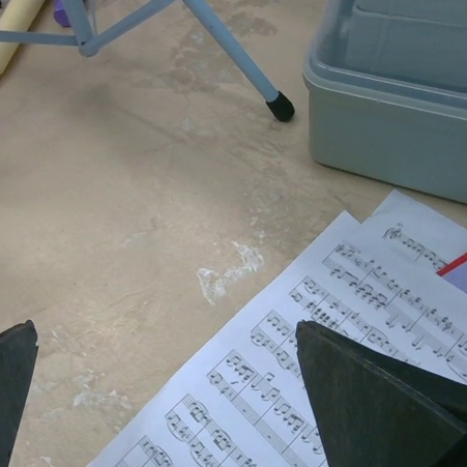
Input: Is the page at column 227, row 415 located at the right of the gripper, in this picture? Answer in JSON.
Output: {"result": true}
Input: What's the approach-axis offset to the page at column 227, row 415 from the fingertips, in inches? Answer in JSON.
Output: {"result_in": 2.2}
